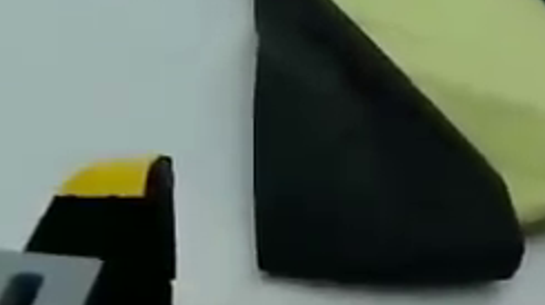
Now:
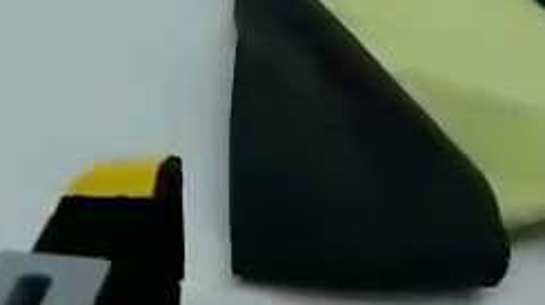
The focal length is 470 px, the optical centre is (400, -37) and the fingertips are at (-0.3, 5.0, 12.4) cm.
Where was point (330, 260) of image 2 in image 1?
[351, 255]
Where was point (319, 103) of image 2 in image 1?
[338, 108]
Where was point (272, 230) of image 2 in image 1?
[294, 228]
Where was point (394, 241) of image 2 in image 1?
[413, 237]
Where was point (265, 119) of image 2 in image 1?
[287, 121]
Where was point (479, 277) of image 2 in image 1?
[493, 270]
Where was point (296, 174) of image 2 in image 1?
[318, 176]
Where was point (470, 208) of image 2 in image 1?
[486, 206]
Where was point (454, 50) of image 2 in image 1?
[469, 53]
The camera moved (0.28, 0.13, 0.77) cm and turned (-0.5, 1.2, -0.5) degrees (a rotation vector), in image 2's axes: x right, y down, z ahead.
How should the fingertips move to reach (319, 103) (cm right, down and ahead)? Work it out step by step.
In image 1: (338, 108)
Lens distortion: small
Without the rotation = (338, 108) rotated by (0.5, -1.2, 0.5) degrees = (327, 103)
Parallax in x = 327 - 319 = 8 px, too small to triangulate
Depth: about 21.2 cm
Right of the camera: about -3.8 cm
Down from the camera: about 6.6 cm
Offset = (right, down, depth) - fingertips = (-3.8, 6.6, 21.2) - (-0.3, 5.0, 12.4) = (-3.5, 1.6, 8.8) cm
Between the fingers? no
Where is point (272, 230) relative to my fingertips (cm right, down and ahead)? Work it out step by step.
In image 1: (294, 228)
Lens distortion: too large to triangulate
Depth: about 15.1 cm
Right of the camera: about -4.8 cm
Down from the camera: about 10.0 cm
Offset = (right, down, depth) - fingertips = (-4.8, 10.0, 15.1) - (-0.3, 5.0, 12.4) = (-4.5, 5.0, 2.7) cm
Between the fingers? no
